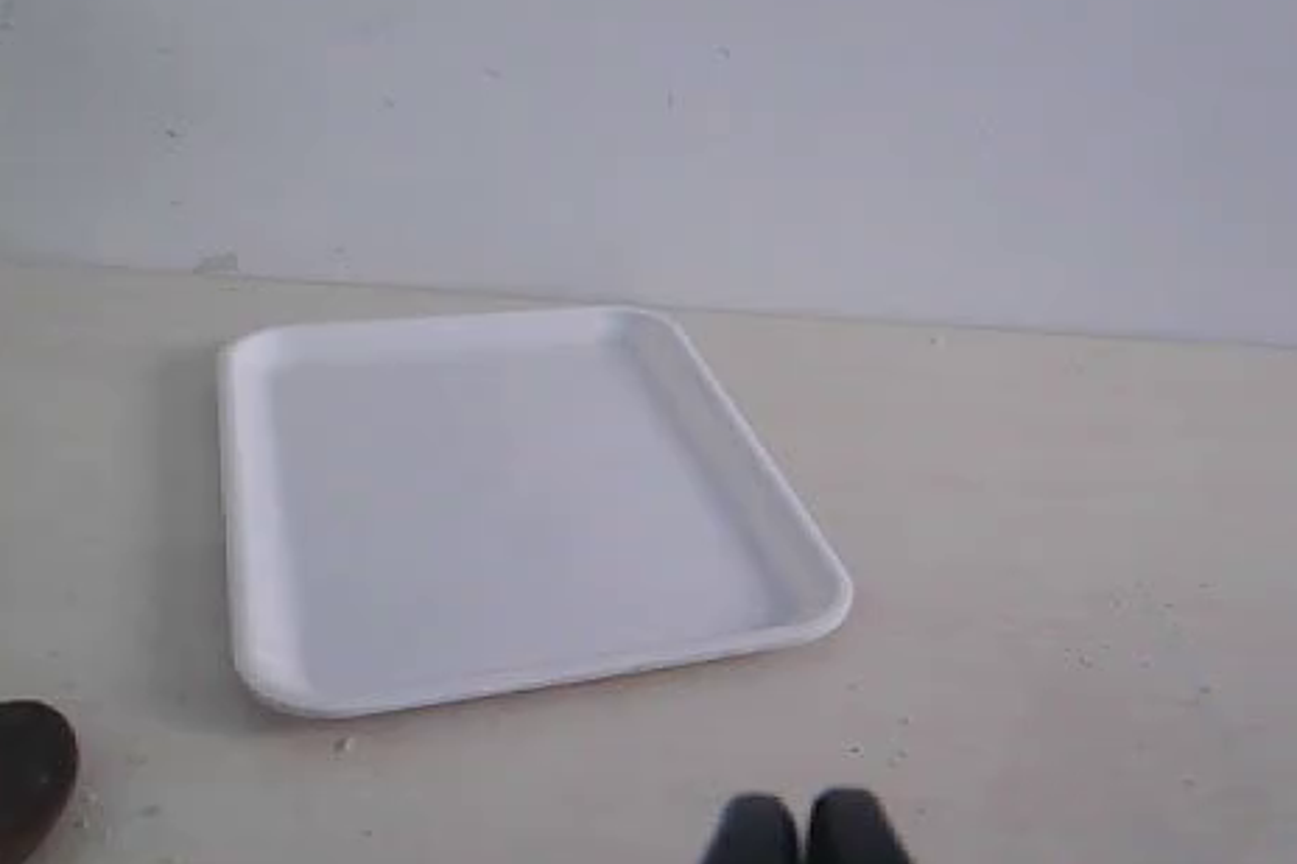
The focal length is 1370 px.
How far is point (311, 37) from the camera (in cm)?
60.1
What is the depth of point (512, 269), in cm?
66.4
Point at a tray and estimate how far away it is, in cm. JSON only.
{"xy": [496, 504], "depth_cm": 51.2}
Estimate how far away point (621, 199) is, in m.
0.647
